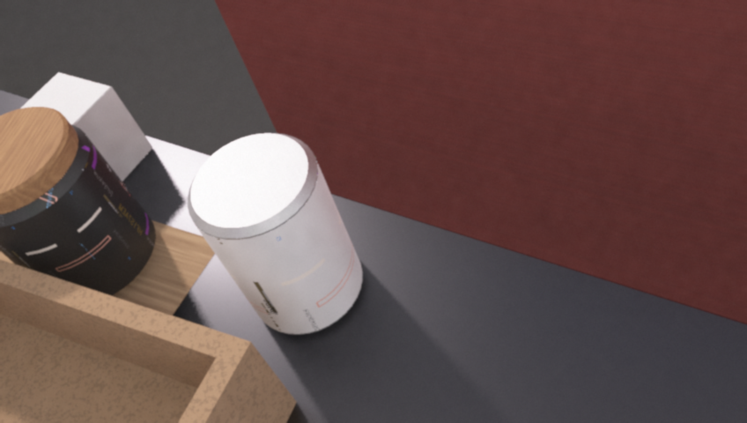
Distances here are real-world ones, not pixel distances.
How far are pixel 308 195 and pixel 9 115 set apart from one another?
226 millimetres

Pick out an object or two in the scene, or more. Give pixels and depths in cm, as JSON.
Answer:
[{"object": "can", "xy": [277, 232], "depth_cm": 35.4}]

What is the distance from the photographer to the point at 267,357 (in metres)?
0.429

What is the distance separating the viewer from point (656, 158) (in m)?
0.762

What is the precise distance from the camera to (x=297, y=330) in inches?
16.75

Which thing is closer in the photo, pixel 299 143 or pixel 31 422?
pixel 299 143

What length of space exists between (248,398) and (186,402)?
8.1 cm

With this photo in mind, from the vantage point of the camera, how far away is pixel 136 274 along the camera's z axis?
0.485 m

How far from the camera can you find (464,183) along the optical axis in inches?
38.84

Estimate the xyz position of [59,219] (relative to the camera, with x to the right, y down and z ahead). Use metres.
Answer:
(-0.191, 0.005, 0.423)

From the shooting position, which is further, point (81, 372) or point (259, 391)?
point (81, 372)

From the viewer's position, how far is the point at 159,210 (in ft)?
1.745

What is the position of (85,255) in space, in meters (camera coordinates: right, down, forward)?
(-0.186, 0.028, 0.448)

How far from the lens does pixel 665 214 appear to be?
32.46 inches

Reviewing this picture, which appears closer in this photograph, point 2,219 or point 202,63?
point 2,219

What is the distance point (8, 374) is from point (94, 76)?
188.2cm

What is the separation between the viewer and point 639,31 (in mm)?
649

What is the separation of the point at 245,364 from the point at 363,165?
29.76 inches
